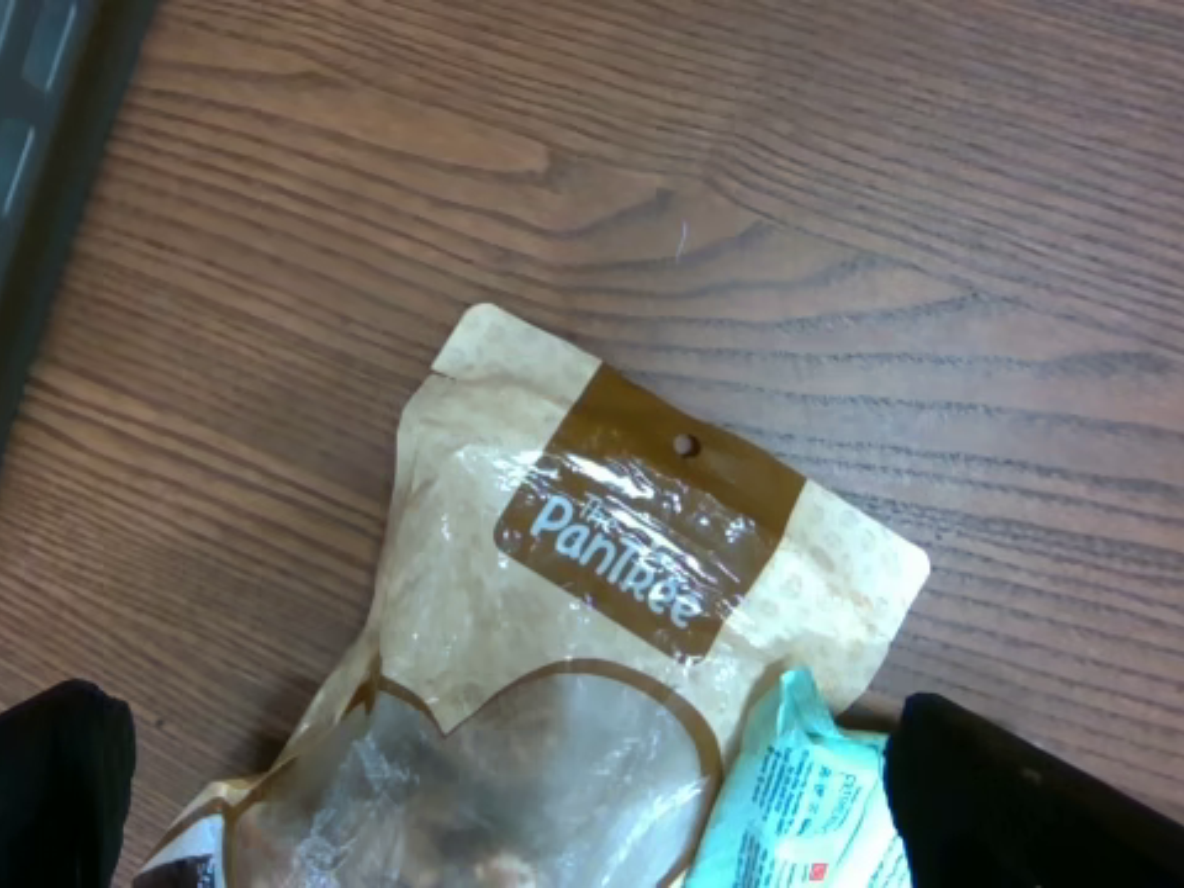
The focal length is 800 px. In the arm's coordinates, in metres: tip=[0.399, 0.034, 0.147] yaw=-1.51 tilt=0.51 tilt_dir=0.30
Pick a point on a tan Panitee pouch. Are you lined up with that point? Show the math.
Tan Panitee pouch: at (622, 568)
Going straight down, the gripper lands at: (557, 587)
Offset right in the picture ≈ 0.017 m
Offset up in the picture ≈ 0.005 m
Picture right, in the arm's axes = (cos(yaw), sin(yaw)) = (cos(-1.51), sin(-1.51)) = (0.061, -0.998)
Picture up, in the arm's axes = (-sin(yaw), cos(yaw)) = (0.998, 0.061)
Move = offset right × picture right + offset up × picture up = 0.017 × (0.061, -0.998) + 0.005 × (0.998, 0.061) = (0.006, -0.017) m
Goal = tip + move = (0.399, 0.034) + (0.006, -0.017) = (0.405, 0.017) m
Distance to move = √(0.006² + (-0.017)²) = 0.018 m
Lined up (within 0.02 m)? 0.018 < 0.02, so yes
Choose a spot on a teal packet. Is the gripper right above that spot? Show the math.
Teal packet: at (802, 830)
Going straight down, the gripper lands at: (557, 587)
Offset right in the picture ≈ 0.063 m
Offset up in the picture ≈ -0.060 m
Picture right, in the arm's axes = (cos(yaw), sin(yaw)) = (cos(-1.51), sin(-1.51)) = (0.061, -0.998)
Picture up, in the arm's axes = (-sin(yaw), cos(yaw)) = (0.998, 0.061)
Move = offset right × picture right + offset up × picture up = 0.063 × (0.061, -0.998) + (-0.060) × (0.998, 0.061) = (-0.056, -0.067) m
Goal = tip + move = (0.399, 0.034) + (-0.056, -0.067) = (0.343, -0.033) m
Distance to move = √((-0.056)² + (-0.067)²) = 0.087 m
Lined up (within 0.02 m)? 0.087 ≥ 0.02, so no
